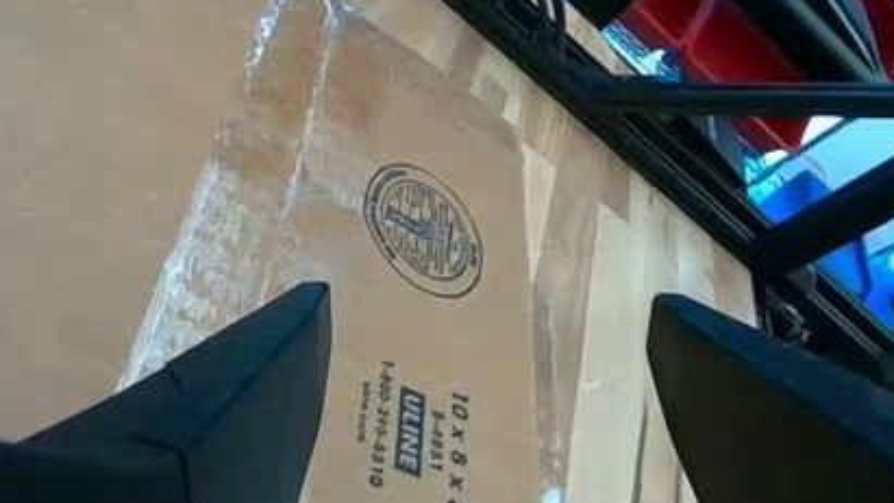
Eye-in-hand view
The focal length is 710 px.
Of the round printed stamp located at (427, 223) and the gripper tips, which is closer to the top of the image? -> The round printed stamp located at (427, 223)
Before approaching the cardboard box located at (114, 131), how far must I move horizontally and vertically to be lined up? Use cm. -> Left 9.5 cm / up 0.8 cm
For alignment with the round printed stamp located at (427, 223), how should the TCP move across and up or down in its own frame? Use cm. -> Left 0.9 cm / down 4.0 cm
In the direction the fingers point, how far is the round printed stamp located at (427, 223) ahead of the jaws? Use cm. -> ~14.3 cm
